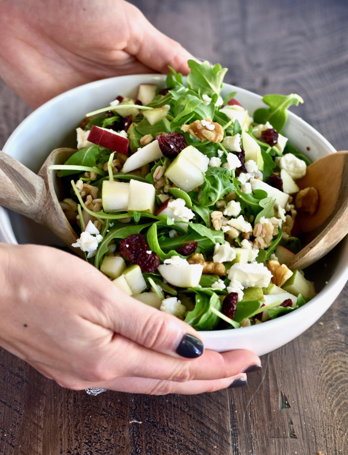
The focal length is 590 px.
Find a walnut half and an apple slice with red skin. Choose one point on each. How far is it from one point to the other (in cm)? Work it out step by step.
Walnut half: at (205, 130), depth: about 34.9 cm
Apple slice with red skin: at (109, 139), depth: about 37.0 cm
Difference in the image plane: about 6.0 cm
Depth difference = 37.0 - 34.9 = 2.1 cm
Straight-line distance = sqrt(difference in the image plane^2 + depth difference^2) = sqrt(6.0^2 + 2.1^2) = 6.4 cm
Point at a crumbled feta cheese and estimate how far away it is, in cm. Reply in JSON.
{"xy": [250, 274], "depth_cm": 32.4}
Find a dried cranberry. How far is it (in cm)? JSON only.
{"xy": [171, 144], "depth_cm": 34.7}
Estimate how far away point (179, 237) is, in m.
0.344
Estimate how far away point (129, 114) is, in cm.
40.3
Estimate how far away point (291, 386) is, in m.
0.353
